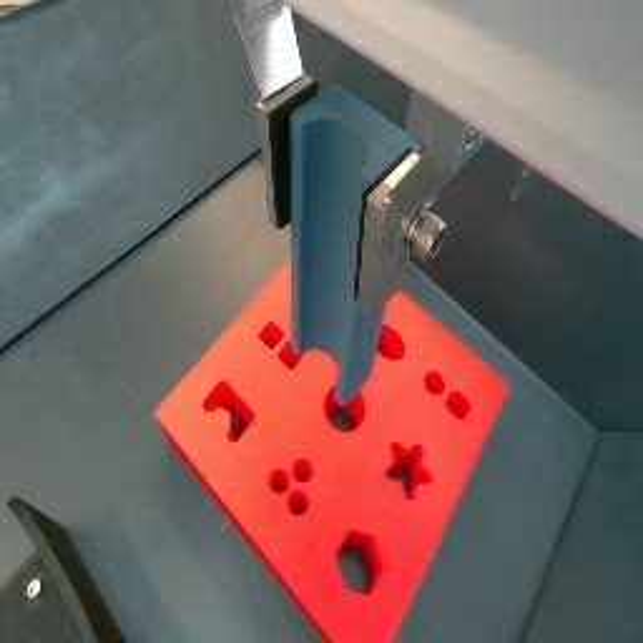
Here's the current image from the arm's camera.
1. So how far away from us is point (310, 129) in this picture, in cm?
The depth is 13.0 cm.
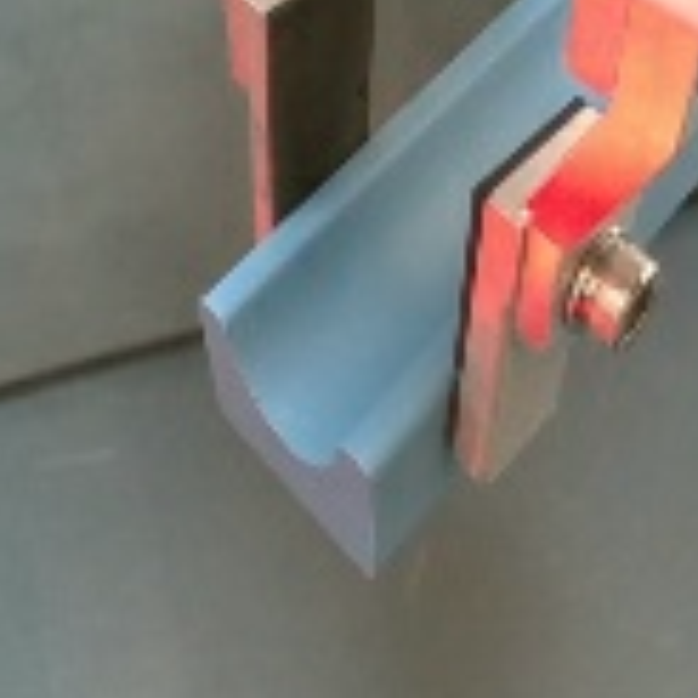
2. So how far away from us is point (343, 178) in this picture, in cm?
The depth is 14.9 cm.
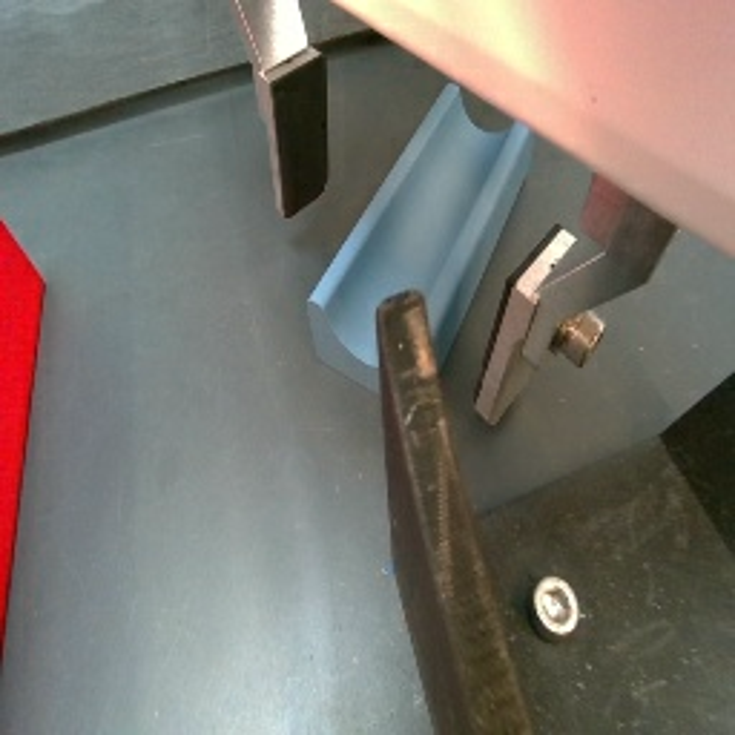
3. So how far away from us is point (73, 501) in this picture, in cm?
The depth is 13.5 cm.
